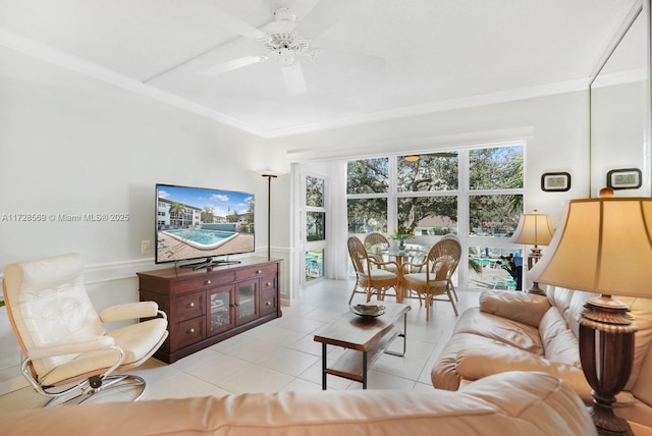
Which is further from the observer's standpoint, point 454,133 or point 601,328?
point 454,133

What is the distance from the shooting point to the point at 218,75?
2.91 meters

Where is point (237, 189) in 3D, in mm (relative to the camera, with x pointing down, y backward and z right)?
(-388, -4242, -1220)

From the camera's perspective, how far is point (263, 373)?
258 cm

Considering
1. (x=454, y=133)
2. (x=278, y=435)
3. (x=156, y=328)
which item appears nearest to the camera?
(x=278, y=435)

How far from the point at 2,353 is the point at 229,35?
2.89 meters

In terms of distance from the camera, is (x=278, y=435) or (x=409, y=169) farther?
(x=409, y=169)

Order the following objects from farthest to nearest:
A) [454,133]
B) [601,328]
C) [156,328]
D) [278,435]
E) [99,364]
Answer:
[454,133] → [156,328] → [99,364] → [601,328] → [278,435]

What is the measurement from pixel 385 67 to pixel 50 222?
3.12 meters

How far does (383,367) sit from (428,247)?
3.25 meters

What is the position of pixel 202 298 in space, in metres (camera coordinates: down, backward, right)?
(0.80, -3.04, -1.23)

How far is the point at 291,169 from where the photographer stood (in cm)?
459

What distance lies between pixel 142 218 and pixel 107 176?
0.51 m

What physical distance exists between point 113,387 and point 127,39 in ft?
8.71

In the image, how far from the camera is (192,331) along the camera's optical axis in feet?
9.65

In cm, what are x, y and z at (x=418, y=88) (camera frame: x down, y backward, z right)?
(-136, -321, 97)

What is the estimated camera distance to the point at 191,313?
295 centimetres

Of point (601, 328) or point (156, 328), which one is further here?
point (156, 328)

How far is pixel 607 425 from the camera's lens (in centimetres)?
103

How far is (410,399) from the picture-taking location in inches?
20.1

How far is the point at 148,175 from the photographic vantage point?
3.17m

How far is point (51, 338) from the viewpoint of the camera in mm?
2064

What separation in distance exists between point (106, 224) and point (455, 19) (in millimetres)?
3340
